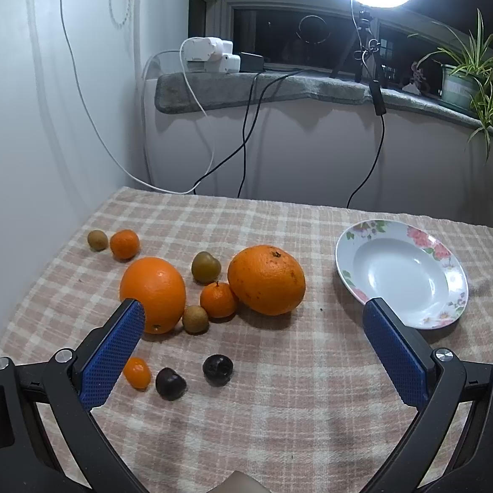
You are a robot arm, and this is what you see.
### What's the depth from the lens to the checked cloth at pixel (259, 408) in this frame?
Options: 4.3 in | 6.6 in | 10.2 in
6.6 in

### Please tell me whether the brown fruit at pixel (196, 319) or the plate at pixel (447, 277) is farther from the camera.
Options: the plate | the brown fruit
the plate

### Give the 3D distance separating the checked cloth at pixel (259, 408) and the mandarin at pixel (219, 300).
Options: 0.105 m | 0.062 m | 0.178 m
0.105 m

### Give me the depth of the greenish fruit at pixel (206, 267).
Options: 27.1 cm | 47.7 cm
27.1 cm

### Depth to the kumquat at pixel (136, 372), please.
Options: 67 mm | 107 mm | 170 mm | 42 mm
170 mm

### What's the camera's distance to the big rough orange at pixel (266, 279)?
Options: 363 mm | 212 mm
212 mm

